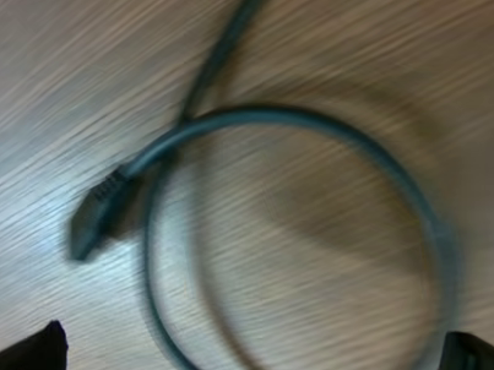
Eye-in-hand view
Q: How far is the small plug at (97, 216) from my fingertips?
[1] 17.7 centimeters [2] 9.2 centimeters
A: 2
